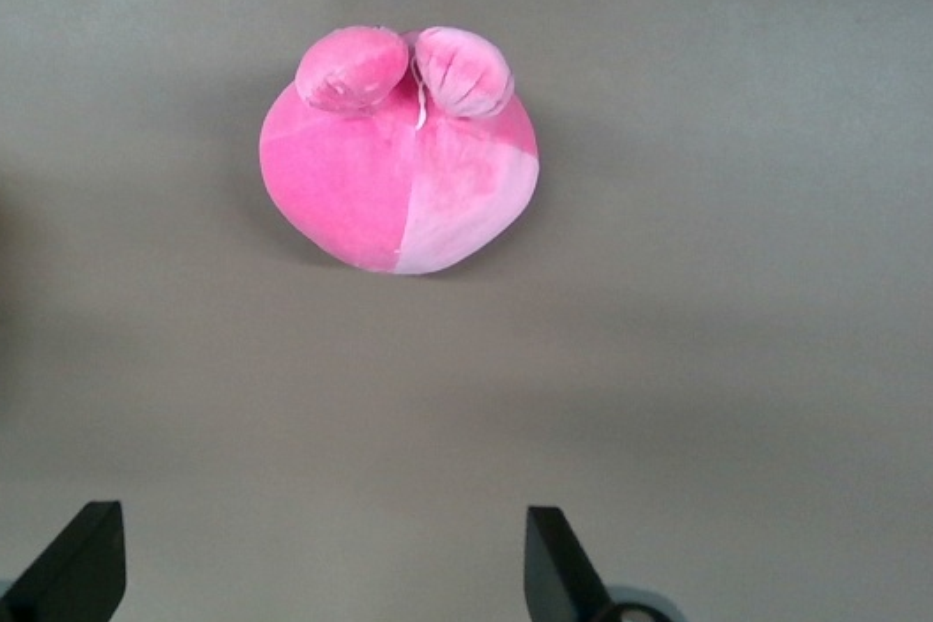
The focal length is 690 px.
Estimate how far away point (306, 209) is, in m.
0.438
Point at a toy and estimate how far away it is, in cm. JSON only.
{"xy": [398, 149], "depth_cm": 38.1}
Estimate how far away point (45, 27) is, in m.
0.516
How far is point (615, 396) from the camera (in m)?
0.566
